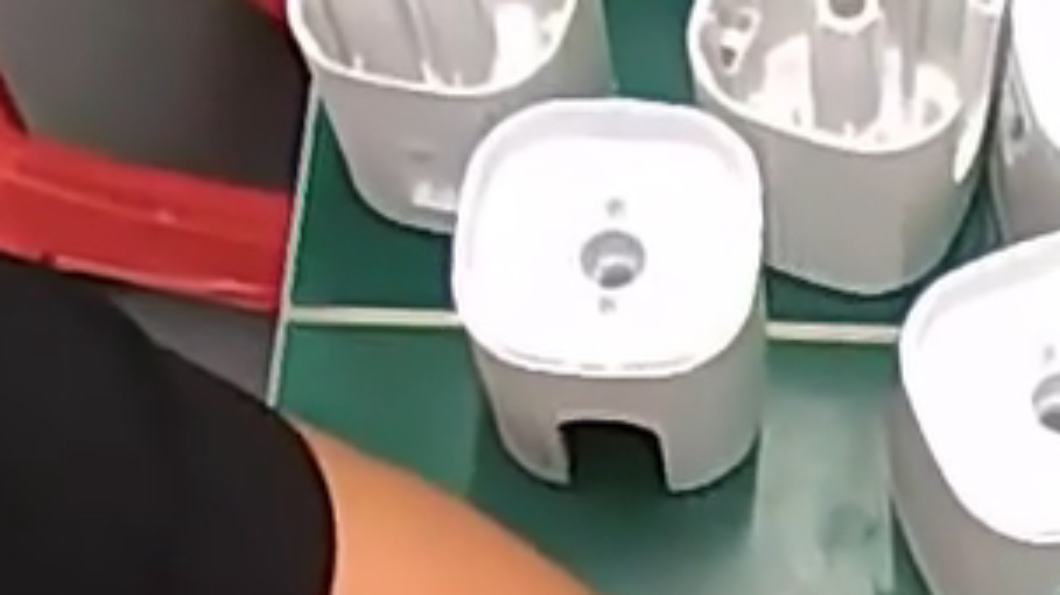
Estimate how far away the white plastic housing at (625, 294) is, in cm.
42.8
